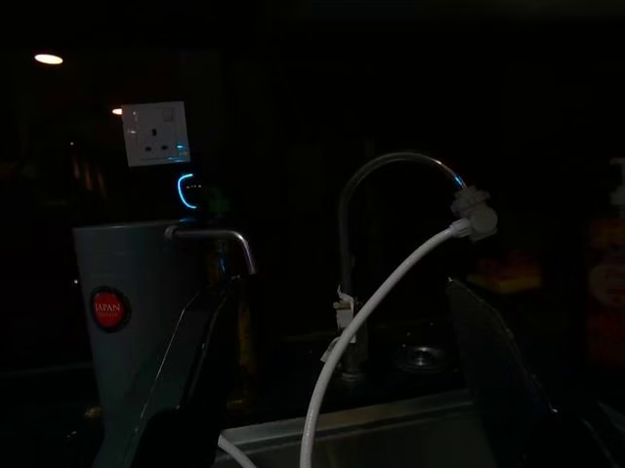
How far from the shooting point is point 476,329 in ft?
0.286

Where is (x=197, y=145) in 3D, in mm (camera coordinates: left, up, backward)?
(153, 104, -521)

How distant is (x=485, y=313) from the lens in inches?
3.27

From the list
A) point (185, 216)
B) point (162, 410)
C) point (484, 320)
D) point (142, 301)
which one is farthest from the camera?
point (185, 216)

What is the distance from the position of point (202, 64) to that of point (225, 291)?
0.494 meters

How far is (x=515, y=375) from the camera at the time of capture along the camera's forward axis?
0.074m

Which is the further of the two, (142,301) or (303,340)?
(303,340)

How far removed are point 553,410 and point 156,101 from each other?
0.541 meters

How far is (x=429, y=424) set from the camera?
46.0cm

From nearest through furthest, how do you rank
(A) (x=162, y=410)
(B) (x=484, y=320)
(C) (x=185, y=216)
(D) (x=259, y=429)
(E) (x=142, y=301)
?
(A) (x=162, y=410), (B) (x=484, y=320), (E) (x=142, y=301), (D) (x=259, y=429), (C) (x=185, y=216)

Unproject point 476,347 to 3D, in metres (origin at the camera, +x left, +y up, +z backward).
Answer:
(-0.037, -0.028, -0.088)

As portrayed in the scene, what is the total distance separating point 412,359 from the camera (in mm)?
517

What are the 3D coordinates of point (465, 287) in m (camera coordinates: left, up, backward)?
(-0.036, -0.015, -0.092)

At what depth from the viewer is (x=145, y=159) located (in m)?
0.509

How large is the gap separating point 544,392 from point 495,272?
1.585ft

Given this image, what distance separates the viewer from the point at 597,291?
473 millimetres

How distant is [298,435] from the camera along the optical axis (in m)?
0.449

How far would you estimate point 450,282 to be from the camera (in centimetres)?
10.4

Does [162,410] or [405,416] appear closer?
[162,410]

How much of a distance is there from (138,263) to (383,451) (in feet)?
1.120

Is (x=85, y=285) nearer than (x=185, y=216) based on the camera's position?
Yes

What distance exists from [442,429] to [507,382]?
17.83 inches
